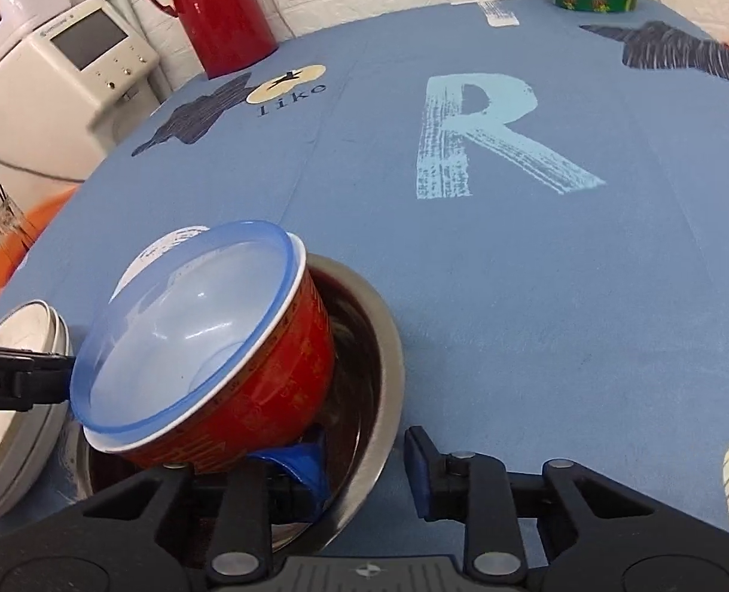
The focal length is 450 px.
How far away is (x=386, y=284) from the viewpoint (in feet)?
0.752

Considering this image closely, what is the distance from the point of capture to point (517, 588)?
0.048m

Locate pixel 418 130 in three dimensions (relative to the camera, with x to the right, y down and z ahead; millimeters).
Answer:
(42, -129, 328)

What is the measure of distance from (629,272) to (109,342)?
23.1 centimetres

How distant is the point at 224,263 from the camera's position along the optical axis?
0.167 m

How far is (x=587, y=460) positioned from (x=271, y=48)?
2.545 ft

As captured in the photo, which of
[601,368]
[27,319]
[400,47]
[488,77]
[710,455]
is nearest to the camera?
[710,455]

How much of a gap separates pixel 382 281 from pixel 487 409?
91 mm

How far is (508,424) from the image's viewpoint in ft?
0.530

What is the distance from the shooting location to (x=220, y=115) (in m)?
0.512

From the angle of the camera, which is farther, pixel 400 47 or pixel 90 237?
pixel 400 47

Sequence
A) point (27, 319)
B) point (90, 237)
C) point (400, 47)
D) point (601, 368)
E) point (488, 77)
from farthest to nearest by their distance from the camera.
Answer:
1. point (400, 47)
2. point (90, 237)
3. point (488, 77)
4. point (27, 319)
5. point (601, 368)

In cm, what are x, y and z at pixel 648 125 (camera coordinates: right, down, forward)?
(20.5, -12.9, 26.0)

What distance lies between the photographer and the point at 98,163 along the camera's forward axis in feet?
2.397

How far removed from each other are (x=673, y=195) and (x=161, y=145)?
0.563 meters

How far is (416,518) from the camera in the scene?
14.7cm

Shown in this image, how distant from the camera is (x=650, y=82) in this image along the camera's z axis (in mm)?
302

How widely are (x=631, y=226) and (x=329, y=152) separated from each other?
0.232m

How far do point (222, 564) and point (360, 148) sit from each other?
1.051 feet

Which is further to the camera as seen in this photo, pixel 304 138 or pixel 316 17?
pixel 316 17

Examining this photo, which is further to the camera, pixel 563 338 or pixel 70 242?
pixel 70 242

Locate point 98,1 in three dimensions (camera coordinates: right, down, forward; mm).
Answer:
(-534, -606, 633)

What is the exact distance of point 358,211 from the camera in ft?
0.914
